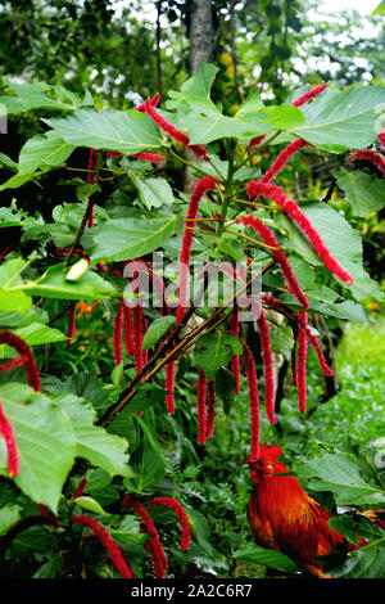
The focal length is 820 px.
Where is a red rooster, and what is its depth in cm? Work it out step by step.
Position in the image: (288, 514)
Endpoints: (254, 461), (327, 577)
Apparent size = √((327 − 254)² + (577 − 461)²) = 137 px
True size ≈ 33.5 cm
Distance = focal length × true size ÷ apparent size = 820 × 33.5 ÷ 137 = 200.5 cm
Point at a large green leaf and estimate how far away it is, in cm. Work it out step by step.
Position in the image: (108, 130)
Endpoints: (45, 121), (159, 135)
Apparent size = √((159 − 45)² + (135 − 121)²) = 115 px
True size ≈ 17.3 cm
Distance = focal length × true size ÷ apparent size = 820 × 17.3 ÷ 115 = 123.4 cm
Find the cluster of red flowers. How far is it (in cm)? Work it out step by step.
Position in the image: (153, 530)
Endpoints: (152, 499), (164, 577)
Apparent size = √((164 − 152)² + (577 − 499)²) = 79 px
True size ≈ 13.2 cm
Distance = focal length × true size ÷ apparent size = 820 × 13.2 ÷ 79 = 137.0 cm
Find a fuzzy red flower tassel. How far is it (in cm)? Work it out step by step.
Position in the image: (188, 243)
Endpoints: (176, 323), (204, 176)
Apparent size = √((204 − 176)² + (323 − 176)²) = 150 px
True size ≈ 22.1 cm
Distance = focal length × true size ÷ apparent size = 820 × 22.1 ÷ 150 = 120.8 cm
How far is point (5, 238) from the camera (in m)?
1.77
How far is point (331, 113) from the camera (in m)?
1.24
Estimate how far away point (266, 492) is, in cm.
207.0
